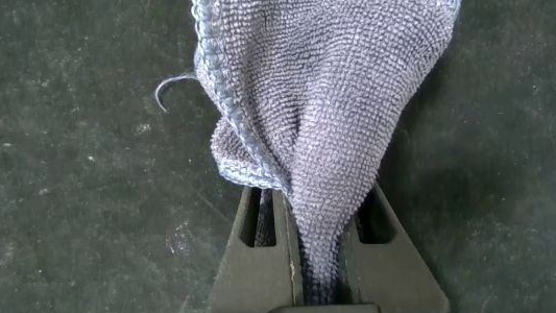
**How far is the spot at pixel (74,285) from me, looking through this camera (cm)? Digits only.**
12.3

**How far is the grey towel @ (333,102) from me, looking through this camera (cm)? Digits only.**
8.8

**How far is the spot at pixel (430,30) from me, looking through this camera (cm)? Digits only.**
8.7

**How far is the spot at pixel (208,222) from me, looking through this camera (cm)? Digits only.**
12.2

**How far is the spot at pixel (333,32) from me, looking through this camera (cm)? Digits only.**
8.9

